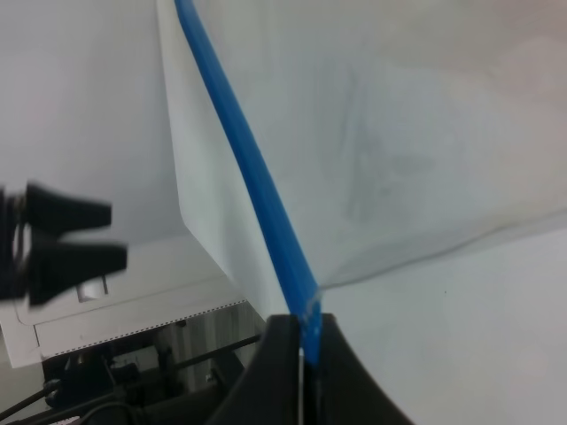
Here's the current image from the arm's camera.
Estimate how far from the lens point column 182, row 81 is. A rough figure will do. 0.65 meters
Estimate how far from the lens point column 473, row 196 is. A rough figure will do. 0.27 meters
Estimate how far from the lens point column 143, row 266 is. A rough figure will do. 1.25 meters
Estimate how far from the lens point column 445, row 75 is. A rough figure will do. 0.27 meters
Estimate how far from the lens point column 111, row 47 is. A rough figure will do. 0.73 meters
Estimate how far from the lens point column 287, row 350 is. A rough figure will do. 0.10 meters
